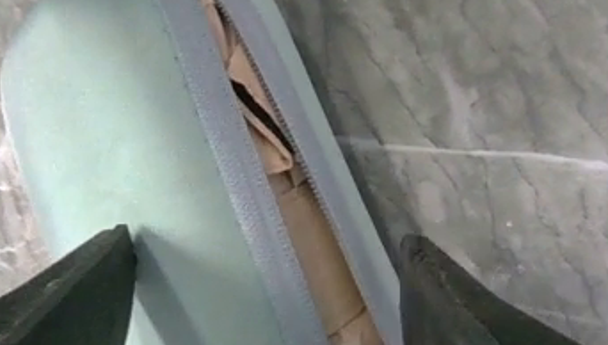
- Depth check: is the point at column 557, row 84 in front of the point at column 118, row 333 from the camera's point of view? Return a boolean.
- false
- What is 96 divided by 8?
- 12
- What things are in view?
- pale green zip case, grey marbled surface, dark gripper fingers
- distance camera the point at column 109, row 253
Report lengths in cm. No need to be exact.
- 13 centimeters
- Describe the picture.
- A pale green case with a partly open grey zip and a tan interior lies on a grey marbled surface, with dark gripper fingers at the bottom.
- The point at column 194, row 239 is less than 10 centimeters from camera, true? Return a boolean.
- false
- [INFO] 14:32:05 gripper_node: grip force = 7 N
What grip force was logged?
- The logged grip force was 7 N.
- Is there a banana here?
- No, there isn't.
